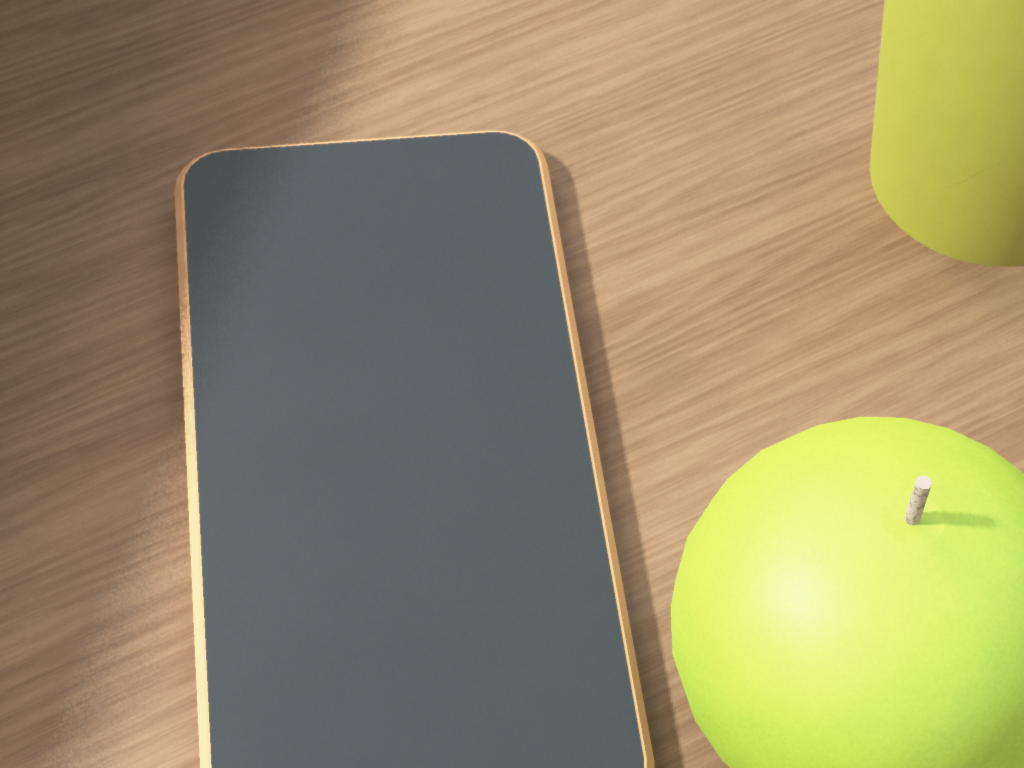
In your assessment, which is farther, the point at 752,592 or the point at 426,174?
the point at 426,174

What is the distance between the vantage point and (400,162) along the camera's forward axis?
461 mm

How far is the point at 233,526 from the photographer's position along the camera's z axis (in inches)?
16.00

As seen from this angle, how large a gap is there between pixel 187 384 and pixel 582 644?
0.094 meters

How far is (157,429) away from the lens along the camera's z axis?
1.407 ft

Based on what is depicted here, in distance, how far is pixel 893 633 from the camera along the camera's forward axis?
337 millimetres

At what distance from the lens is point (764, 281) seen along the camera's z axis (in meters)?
0.456

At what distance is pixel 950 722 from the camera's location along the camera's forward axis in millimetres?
339

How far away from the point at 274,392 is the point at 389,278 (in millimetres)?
36

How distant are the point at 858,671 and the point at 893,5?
14.9cm

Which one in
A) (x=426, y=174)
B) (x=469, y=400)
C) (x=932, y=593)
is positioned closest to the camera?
(x=932, y=593)

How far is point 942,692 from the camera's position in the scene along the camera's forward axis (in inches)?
13.29

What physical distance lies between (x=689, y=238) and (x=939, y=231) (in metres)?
0.052

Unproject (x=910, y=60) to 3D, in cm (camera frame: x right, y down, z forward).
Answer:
(7.7, -6.3, 42.7)

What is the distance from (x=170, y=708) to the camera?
39.3cm

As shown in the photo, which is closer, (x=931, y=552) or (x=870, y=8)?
(x=931, y=552)

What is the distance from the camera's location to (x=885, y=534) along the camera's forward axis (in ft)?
1.126

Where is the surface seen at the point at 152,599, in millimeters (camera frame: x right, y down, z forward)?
(-66, 40, 406)

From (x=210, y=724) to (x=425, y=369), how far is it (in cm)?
8.5

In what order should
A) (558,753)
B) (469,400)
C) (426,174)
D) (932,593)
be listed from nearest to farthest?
1. (932,593)
2. (558,753)
3. (469,400)
4. (426,174)

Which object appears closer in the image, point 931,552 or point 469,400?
point 931,552

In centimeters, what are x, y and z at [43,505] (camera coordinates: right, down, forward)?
(-8.9, 2.3, 41.8)

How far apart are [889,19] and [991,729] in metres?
0.154
